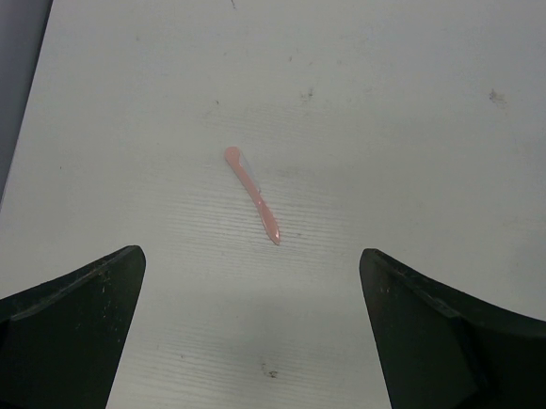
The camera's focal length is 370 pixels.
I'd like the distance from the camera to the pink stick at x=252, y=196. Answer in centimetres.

Approximately 35.7 cm

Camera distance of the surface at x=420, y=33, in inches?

Approximately 15.5 in

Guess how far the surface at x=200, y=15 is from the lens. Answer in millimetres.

Approximately 392 mm

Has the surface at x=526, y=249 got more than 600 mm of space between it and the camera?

No

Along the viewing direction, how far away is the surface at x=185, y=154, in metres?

Approximately 0.363 m

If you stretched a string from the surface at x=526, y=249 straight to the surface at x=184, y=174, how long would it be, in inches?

Approximately 13.3 in

